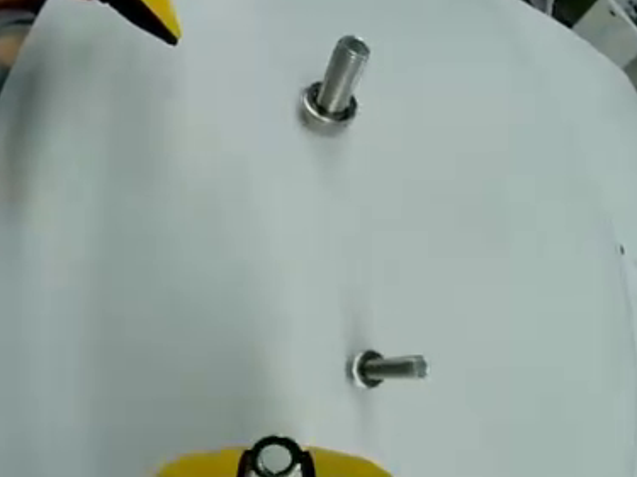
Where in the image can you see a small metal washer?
(257, 462)

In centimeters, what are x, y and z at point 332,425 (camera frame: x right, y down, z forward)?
(0.9, 9.4, 16.6)

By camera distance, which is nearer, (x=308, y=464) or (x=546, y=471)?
(x=308, y=464)

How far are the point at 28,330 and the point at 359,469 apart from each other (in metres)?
0.178

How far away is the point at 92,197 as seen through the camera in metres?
0.177

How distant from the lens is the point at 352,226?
0.687 feet

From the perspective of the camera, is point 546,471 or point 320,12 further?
point 320,12

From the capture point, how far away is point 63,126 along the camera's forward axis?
18.9 centimetres

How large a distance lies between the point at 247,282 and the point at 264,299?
1.2 cm

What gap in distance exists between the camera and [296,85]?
0.241 m

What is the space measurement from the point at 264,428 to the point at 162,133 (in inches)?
7.12

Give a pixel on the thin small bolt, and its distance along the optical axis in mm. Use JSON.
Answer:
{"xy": [388, 369], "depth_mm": 150}

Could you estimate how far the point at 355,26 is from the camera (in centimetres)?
29.0

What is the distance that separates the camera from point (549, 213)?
0.882 feet

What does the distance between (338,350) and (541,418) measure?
0.168 meters

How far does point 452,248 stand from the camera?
8.80 inches

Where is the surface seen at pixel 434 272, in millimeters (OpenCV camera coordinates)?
(71, 19, 213)

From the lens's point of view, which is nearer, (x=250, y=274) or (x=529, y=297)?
(x=250, y=274)

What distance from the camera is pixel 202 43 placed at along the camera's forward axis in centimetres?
24.0
